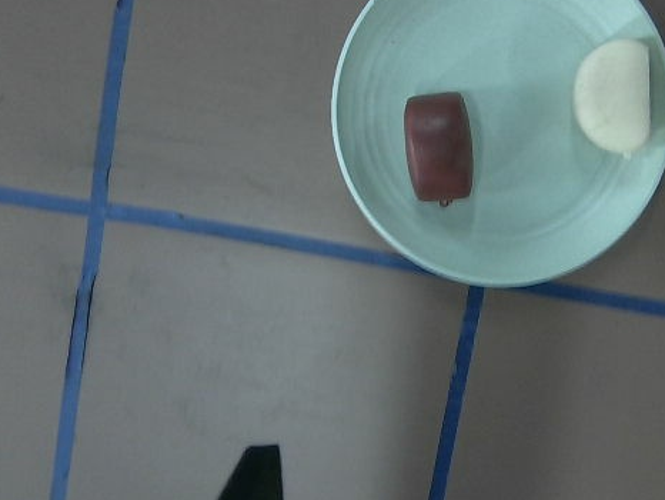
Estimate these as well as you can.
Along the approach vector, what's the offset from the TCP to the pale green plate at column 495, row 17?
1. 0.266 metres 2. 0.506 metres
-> 1
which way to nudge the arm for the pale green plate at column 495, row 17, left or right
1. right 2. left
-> 1
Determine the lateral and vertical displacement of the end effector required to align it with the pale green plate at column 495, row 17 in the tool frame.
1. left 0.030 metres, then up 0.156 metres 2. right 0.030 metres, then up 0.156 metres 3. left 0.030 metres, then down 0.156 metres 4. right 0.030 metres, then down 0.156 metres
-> 2
